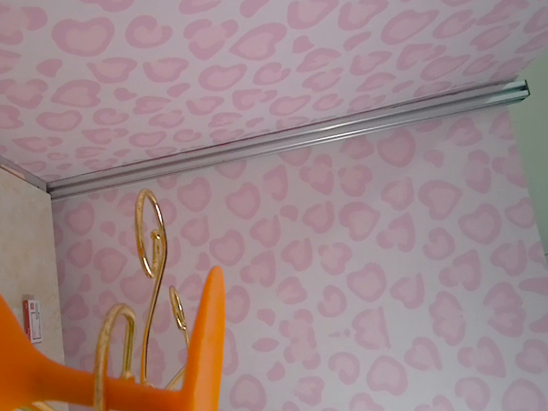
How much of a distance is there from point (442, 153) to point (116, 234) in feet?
2.220

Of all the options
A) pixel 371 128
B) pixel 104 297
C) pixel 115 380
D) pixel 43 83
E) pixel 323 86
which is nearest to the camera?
pixel 115 380

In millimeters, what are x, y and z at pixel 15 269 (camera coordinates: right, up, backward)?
(-431, -99, -602)

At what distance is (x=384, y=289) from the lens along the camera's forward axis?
0.856 meters

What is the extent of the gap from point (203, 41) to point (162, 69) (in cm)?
7.3

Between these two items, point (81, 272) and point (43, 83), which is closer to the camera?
point (43, 83)

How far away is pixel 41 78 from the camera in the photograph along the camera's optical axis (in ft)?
1.646

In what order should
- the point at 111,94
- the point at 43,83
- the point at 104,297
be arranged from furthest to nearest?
the point at 104,297
the point at 111,94
the point at 43,83

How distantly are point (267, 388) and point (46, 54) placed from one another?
26.26 inches

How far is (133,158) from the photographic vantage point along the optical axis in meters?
0.822

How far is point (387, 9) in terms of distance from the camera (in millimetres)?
610

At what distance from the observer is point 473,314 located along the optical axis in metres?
0.859

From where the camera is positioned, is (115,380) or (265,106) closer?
(115,380)

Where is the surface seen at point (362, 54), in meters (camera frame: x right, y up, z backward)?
(0.123, 0.212, -0.693)

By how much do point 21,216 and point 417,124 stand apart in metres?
0.781

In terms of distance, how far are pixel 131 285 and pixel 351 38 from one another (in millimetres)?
584

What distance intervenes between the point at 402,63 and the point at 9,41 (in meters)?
0.597

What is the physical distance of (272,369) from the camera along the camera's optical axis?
2.660 feet

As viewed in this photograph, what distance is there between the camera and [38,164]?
2.381 feet

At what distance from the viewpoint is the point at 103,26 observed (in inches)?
18.03

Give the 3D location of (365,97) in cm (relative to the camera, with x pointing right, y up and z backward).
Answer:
(15.4, 18.2, -83.0)

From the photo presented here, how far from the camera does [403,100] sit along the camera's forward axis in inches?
35.08

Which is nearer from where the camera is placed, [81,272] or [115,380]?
[115,380]
